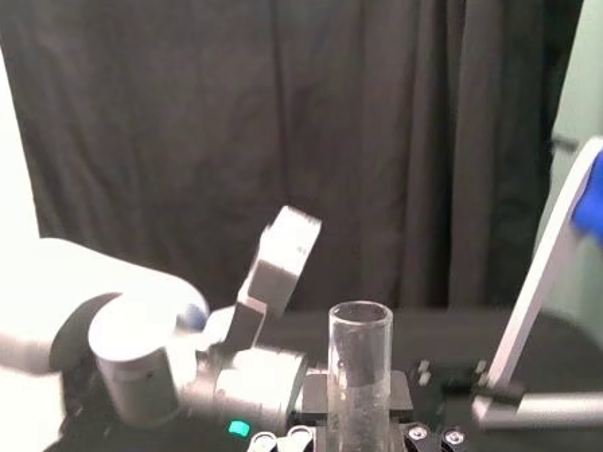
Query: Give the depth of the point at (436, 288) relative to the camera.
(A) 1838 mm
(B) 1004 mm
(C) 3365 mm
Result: (B) 1004 mm
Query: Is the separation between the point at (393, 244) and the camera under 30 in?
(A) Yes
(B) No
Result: (B) No
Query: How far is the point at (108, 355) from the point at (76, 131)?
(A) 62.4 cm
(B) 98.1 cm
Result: (B) 98.1 cm
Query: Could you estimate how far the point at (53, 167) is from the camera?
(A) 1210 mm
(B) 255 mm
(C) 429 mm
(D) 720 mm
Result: (A) 1210 mm
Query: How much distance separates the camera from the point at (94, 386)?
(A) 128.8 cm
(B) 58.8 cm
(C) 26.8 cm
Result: (B) 58.8 cm
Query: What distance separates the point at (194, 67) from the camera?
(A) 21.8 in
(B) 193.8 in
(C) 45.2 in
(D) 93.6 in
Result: (C) 45.2 in
